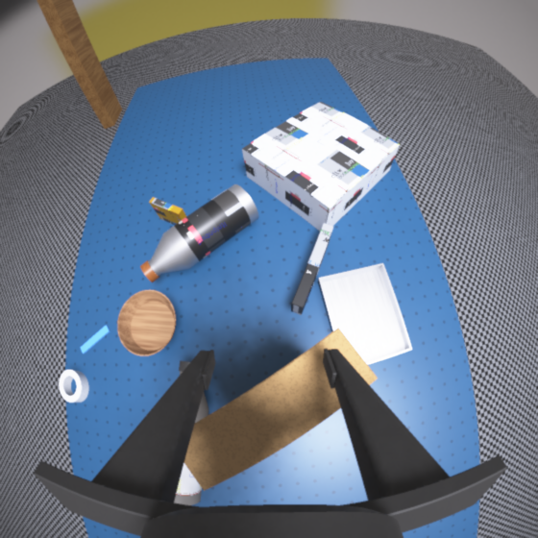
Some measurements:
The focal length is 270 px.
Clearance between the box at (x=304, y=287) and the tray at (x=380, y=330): 4 mm
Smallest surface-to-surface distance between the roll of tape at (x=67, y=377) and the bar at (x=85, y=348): 30 mm
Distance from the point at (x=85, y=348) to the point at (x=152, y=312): 138 mm
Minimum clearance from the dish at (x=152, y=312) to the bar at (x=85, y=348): 40 mm
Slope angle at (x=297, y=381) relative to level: 0 degrees
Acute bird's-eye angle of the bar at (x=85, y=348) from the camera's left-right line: 40 degrees
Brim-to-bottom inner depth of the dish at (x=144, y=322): 21 mm
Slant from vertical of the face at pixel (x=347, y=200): 0 degrees
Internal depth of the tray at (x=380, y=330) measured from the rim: 13 mm
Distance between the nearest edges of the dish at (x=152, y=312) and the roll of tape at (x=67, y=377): 103 mm
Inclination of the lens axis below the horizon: 66 degrees
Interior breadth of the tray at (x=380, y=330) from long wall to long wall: 92 mm
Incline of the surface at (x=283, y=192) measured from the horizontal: 90 degrees
